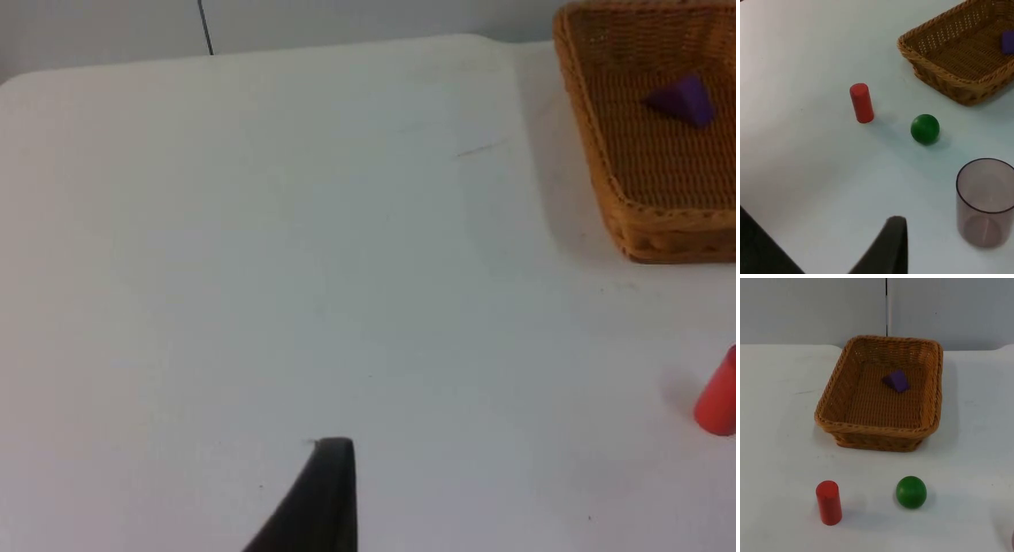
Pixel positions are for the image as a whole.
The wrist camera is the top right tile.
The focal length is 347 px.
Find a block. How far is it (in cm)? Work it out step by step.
Location: (1010, 41)
Endpoints: (1010, 30), (1010, 54)
Size in pixels = 54 - 30 = 24 px
Actual size ≈ 4.7 cm
Distance = focal length * actual size / size in pixels = 347 * 4.7 / 24 = 68.0 cm
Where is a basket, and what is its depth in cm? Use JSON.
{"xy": [945, 83], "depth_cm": 56.5}
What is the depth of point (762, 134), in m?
0.566
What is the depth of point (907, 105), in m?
0.594
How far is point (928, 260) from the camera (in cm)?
41.0
